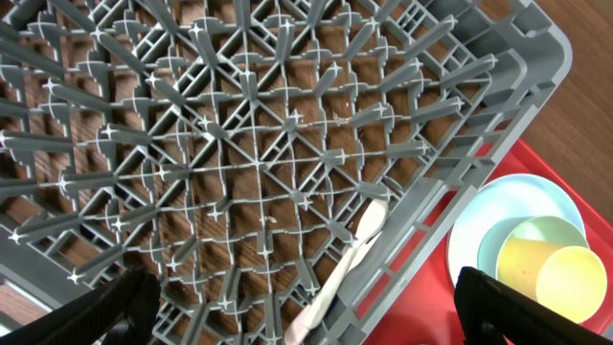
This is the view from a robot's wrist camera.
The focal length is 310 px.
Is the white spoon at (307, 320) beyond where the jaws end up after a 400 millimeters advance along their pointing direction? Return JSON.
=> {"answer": false}
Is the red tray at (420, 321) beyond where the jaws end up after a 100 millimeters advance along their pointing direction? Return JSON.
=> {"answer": true}
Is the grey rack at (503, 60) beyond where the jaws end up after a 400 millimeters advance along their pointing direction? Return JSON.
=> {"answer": false}
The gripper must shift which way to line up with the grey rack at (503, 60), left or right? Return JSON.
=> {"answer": "right"}
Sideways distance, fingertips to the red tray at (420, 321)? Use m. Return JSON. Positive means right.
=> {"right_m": 0.137}
